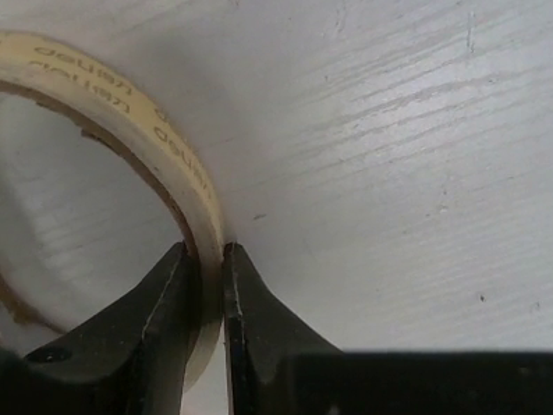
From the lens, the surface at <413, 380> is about 3.4 centimetres away.
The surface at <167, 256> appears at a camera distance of 13.2 centimetres.
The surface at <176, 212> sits 12.4 centimetres from the camera.
